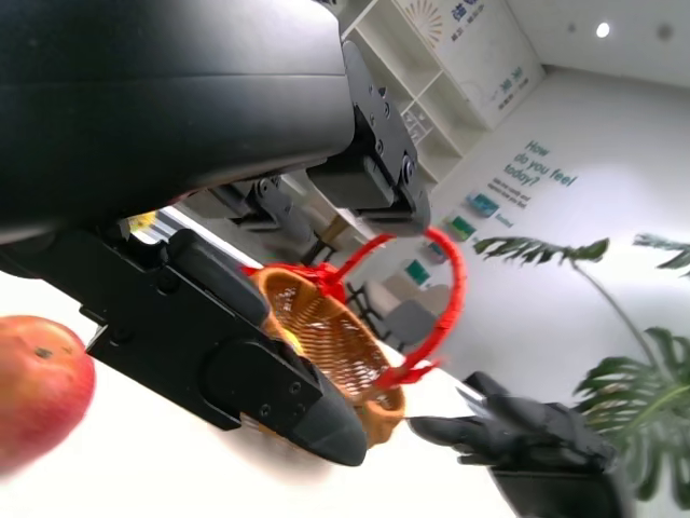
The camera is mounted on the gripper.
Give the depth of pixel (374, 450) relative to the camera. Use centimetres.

44.7cm

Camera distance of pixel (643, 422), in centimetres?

135.5cm

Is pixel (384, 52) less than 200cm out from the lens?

nope

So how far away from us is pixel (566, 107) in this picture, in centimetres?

346.8cm

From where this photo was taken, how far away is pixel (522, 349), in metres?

2.840m

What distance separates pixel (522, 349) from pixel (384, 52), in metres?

2.631m

